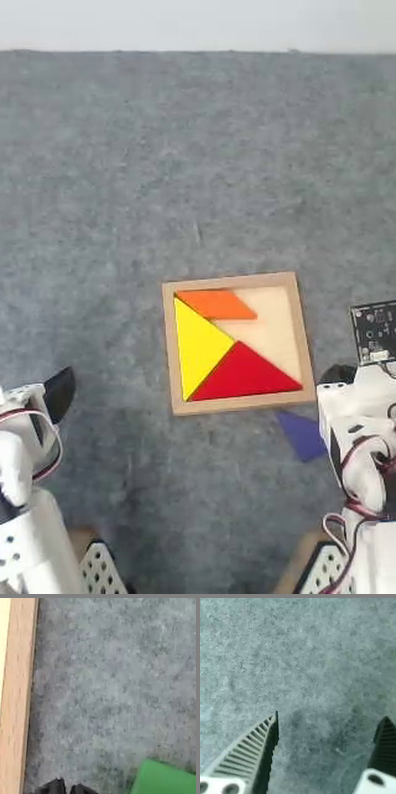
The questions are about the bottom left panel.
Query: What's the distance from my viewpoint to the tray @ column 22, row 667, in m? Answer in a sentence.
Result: The tray @ column 22, row 667 appears at a camera distance of 0.162 metres.
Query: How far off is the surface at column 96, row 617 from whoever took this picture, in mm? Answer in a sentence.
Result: The camera sees the surface at column 96, row 617 at a depth of 181 millimetres.
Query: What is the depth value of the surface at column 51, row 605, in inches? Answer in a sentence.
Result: Seen from the camera, the surface at column 51, row 605 lies at a depth of 7.1 inches.
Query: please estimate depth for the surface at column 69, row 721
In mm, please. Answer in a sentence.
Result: The surface at column 69, row 721 is at a depth of 165 millimetres.
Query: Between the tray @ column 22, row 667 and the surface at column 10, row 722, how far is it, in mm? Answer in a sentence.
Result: Measured in 3D, the distance from the surface at column 10, row 722 to the tray @ column 22, row 667 is 22 millimetres.
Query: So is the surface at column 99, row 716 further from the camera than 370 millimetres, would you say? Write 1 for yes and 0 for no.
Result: 0
